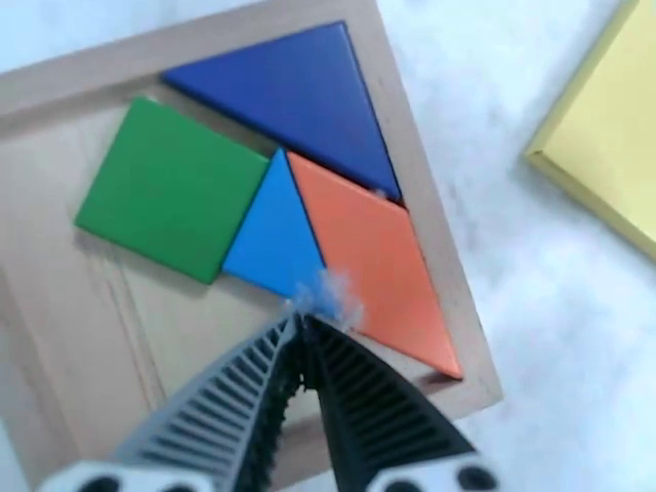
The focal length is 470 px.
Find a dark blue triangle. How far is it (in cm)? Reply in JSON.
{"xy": [298, 92], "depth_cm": 10.9}
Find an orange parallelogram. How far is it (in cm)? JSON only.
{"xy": [374, 267], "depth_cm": 11.3}
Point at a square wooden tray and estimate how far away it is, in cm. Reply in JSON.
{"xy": [433, 227], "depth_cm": 11.6}
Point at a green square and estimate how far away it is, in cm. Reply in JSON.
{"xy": [169, 185], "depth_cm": 10.7}
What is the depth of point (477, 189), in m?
0.119
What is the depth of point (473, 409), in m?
0.122
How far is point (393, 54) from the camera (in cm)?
11.2
